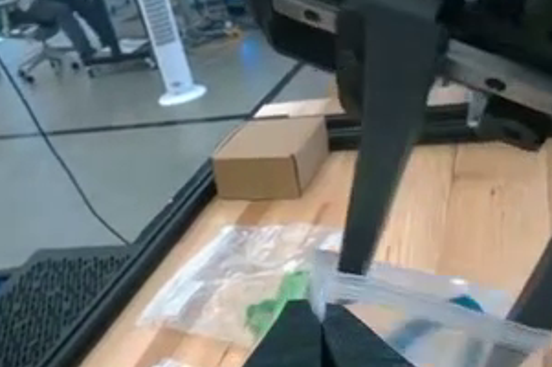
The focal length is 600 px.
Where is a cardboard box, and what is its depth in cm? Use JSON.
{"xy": [268, 158], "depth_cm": 64.5}
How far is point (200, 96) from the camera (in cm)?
356.5
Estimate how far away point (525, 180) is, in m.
0.577
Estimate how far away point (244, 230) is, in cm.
62.1
